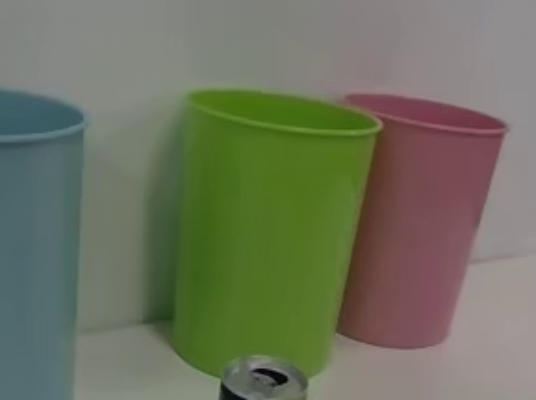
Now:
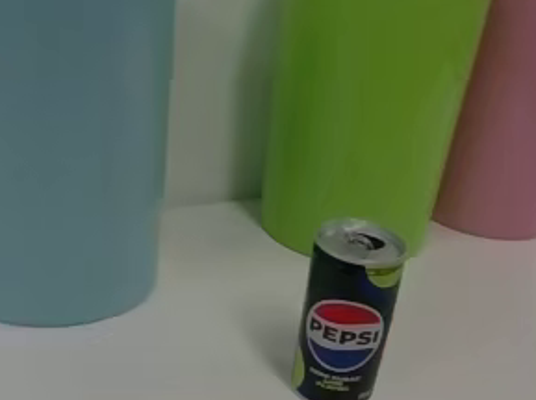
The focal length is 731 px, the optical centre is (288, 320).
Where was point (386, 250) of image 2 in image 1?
[289, 386]
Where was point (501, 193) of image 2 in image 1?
[399, 307]
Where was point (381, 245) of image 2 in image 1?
[284, 380]
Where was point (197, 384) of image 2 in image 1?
out of view
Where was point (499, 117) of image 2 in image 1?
[392, 239]
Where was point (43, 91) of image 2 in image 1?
out of view
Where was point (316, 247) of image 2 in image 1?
[222, 386]
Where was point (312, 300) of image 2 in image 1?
out of view
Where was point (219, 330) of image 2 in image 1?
out of view
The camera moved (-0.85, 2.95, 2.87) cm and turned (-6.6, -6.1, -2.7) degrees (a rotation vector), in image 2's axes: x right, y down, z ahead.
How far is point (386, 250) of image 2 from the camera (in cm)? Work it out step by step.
Same point in image 1: (289, 386)
Lens distortion: small
Corrected for the turn = (289, 386) rotated by (6.6, 6.1, 2.7) degrees = (366, 304)
Disparity in y = 304 − 250 = 54 px
Pixels from centre = 304 − 320 = -16 px
Depth = (focal length × move down − pixels from centre × move ahead) / disparity = (731 × 2.95 − (-16) × 2.87) / 54 = (2156.45 − (-45.92)) / 54 = 2202.37 / 54 = 40.8 cm
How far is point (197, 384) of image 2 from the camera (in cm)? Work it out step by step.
Same point in image 1: out of view, so can't triangulate
Depth ≈ 45.0 cm
